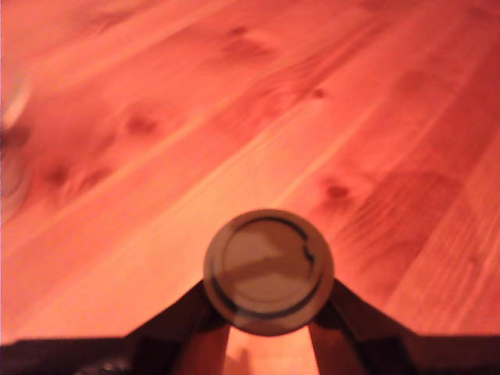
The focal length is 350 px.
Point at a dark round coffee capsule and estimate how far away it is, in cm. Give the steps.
Pixel: (268, 277)
Opposite edges: (223, 226), (313, 316)
Size in pixels = sqrt((313 - 223)^2 + (316 - 226)^2) = 127 px
Physical size ≈ 3.4 cm
Depth = focal length * physical size / size in pixels = 350 * 3.4 / 127 = 9.4 cm
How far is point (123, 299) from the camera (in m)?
0.195
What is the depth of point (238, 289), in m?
0.093
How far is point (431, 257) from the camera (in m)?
0.227
